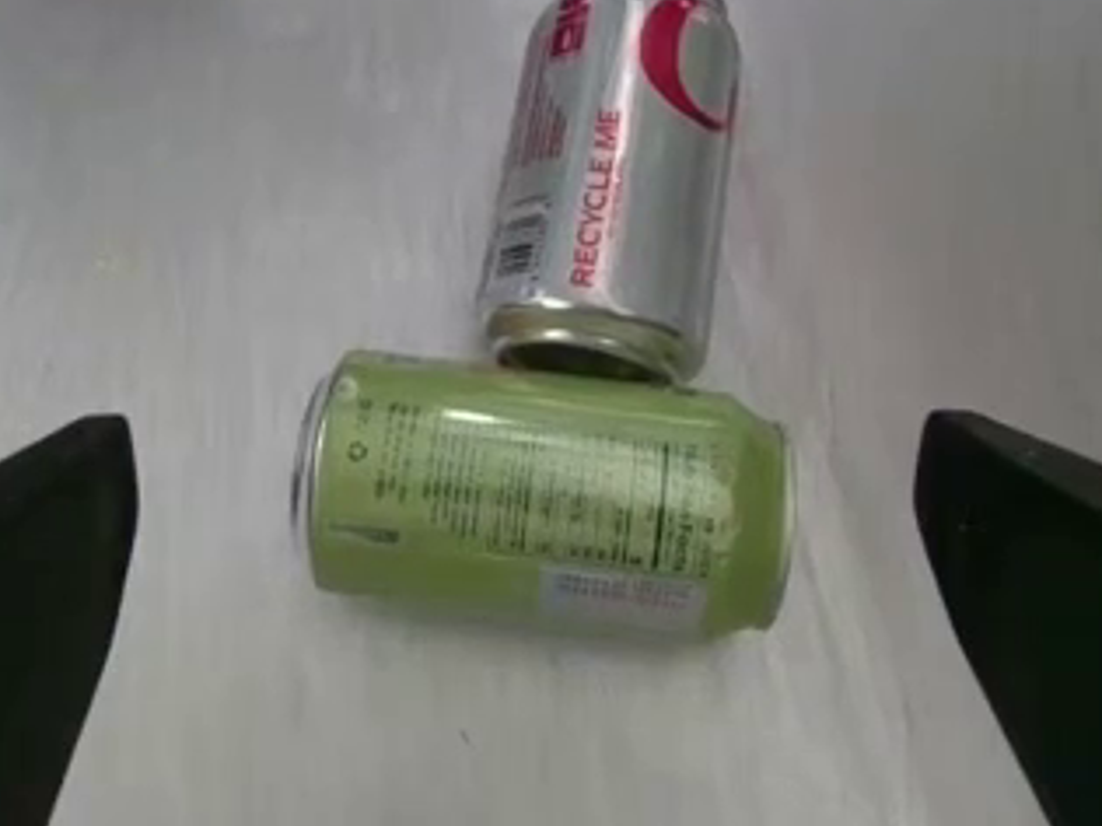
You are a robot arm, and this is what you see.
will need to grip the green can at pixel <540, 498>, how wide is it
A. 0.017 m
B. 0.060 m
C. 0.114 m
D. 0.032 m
B
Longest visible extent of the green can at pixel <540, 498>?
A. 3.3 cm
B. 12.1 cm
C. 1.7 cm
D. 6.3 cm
B
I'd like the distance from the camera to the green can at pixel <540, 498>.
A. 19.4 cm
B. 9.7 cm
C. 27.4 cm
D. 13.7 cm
C
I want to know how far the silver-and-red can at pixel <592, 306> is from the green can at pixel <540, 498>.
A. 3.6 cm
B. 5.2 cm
B
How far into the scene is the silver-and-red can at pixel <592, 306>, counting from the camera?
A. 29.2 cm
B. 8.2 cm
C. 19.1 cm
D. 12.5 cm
A
